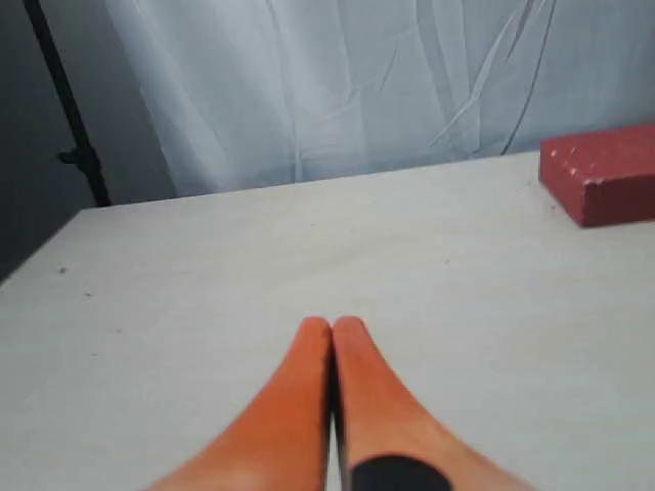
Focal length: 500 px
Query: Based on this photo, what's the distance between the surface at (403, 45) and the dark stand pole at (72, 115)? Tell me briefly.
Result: Approximately 47.6 centimetres.
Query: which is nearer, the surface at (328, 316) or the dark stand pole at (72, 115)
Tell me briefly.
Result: The surface at (328, 316) is the nearer one.
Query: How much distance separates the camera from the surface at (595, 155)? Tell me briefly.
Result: Somewhere near 52.2 centimetres.
